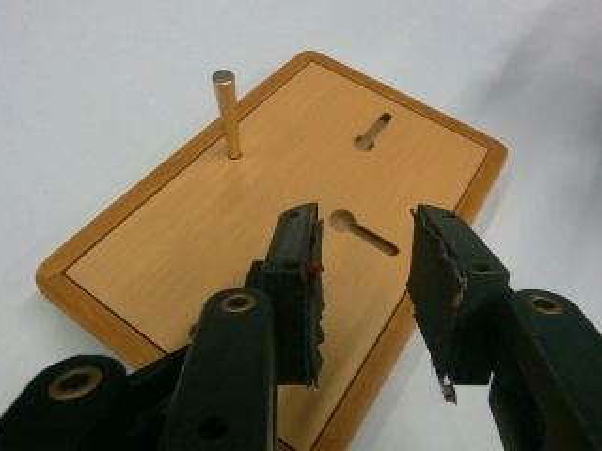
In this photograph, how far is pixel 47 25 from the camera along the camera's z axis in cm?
26.0

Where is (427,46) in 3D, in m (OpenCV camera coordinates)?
(0.086, -0.121, 0.269)

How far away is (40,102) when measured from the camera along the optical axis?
224 millimetres

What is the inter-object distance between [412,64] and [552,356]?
0.237 meters

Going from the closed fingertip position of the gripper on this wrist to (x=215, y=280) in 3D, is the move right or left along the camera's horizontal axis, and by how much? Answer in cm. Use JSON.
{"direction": "left", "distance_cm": 4.8}

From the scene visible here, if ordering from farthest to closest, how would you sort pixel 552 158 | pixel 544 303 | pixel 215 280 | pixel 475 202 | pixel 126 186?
pixel 552 158 > pixel 126 186 > pixel 475 202 > pixel 215 280 > pixel 544 303

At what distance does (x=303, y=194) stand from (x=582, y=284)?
132 millimetres

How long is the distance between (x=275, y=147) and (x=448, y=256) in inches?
4.63

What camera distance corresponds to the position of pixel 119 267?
0.149 meters

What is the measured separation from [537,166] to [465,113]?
5.0cm

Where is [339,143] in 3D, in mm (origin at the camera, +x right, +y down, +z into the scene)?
(18, -37, 186)

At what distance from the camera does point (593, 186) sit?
0.207 metres

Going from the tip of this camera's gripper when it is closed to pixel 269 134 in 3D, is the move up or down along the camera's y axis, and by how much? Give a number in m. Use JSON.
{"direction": "up", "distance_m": 0.049}

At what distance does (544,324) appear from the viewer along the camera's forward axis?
0.064m

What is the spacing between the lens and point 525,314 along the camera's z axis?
66mm

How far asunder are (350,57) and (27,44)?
19.2 cm

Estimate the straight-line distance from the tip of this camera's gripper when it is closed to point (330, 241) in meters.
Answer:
0.046

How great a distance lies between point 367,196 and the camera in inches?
6.71

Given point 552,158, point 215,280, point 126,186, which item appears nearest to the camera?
point 215,280

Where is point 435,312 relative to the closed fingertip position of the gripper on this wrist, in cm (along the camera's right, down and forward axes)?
(1.1, 1.1, -2.7)

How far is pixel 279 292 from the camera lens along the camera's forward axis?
0.077 metres

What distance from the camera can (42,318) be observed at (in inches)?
6.32

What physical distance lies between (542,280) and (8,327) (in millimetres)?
218

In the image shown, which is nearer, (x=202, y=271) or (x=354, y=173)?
(x=202, y=271)

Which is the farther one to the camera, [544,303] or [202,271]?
[202,271]

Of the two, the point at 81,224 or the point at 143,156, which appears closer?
the point at 81,224

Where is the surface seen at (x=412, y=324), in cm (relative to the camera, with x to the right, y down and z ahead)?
(4.0, 3.5, 14.2)
